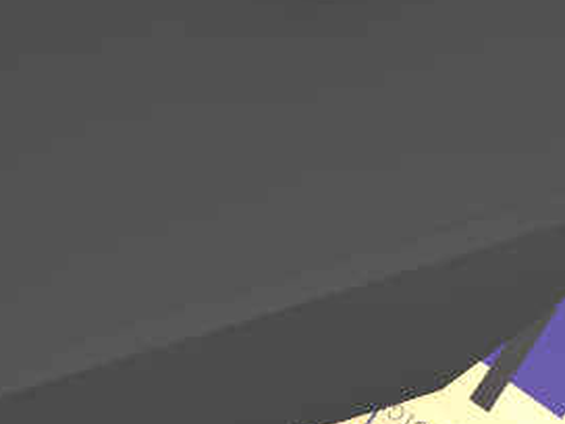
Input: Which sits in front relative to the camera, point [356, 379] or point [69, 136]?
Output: point [69, 136]
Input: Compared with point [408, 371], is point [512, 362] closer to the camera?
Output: no
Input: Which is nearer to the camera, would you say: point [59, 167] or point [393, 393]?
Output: point [59, 167]
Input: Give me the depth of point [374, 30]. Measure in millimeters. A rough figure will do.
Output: 405 millimeters
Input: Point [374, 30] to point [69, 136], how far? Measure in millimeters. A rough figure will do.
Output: 98 millimeters
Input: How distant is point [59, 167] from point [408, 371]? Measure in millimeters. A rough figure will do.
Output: 254 millimeters
